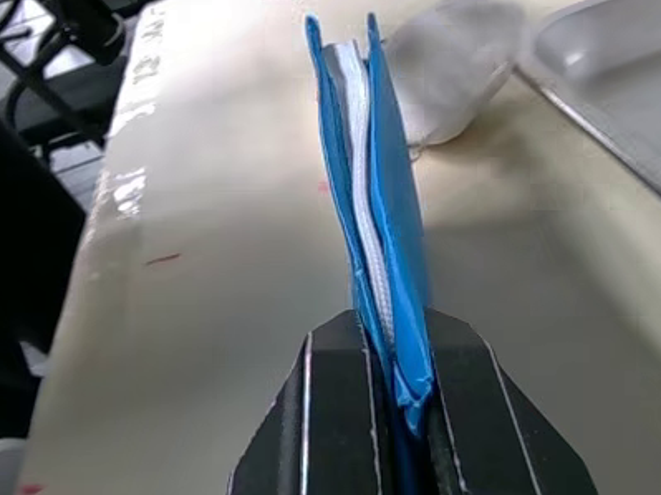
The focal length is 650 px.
- the surface at (x=363, y=128) minus the surface at (x=360, y=373) depth: 4.0 cm
- the surface at (x=582, y=118) minus the surface at (x=355, y=356) depth: 18.9 cm
- the surface at (x=439, y=17) minus the surface at (x=633, y=169) depth: 4.0 cm
